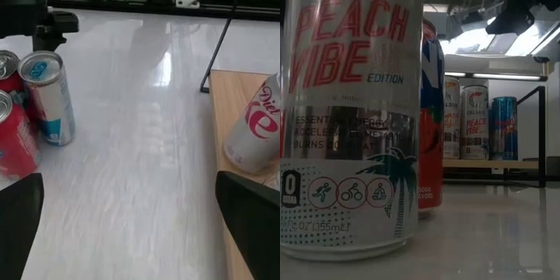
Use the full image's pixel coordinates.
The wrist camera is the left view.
<question>From the tips of the fingers, how far forward along the approach axis is the pink-lettered can @ <273, 120> (inches)? Round it.</question>
<answer>5 in.</answer>
<question>How far must the arm move sideways so the gripper is aligned with the pink-lettered can @ <273, 120> (inches)? Round it.</question>
<answer>6 in right.</answer>
